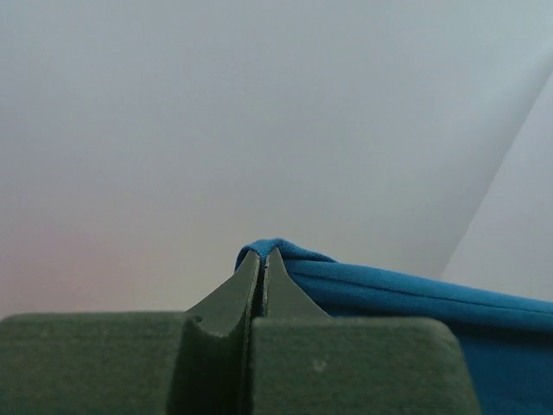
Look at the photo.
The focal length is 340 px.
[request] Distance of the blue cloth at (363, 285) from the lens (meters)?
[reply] 0.177 m
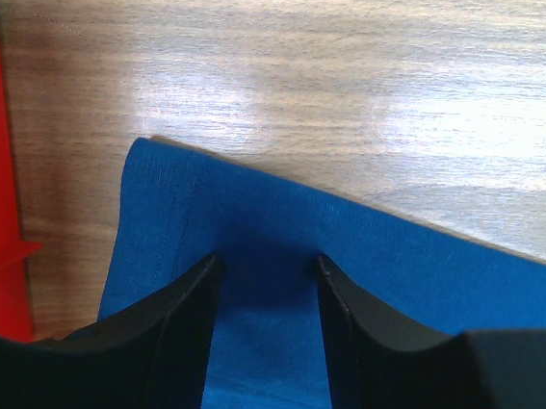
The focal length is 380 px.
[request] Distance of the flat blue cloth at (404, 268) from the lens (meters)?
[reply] 0.149 m
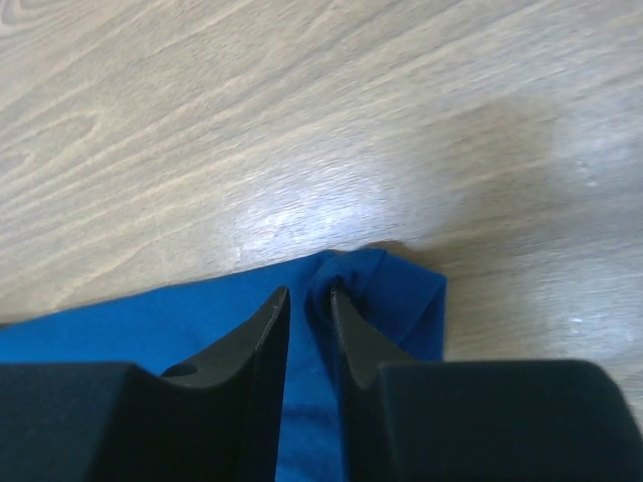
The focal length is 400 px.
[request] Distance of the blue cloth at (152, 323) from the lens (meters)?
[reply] 0.216 m
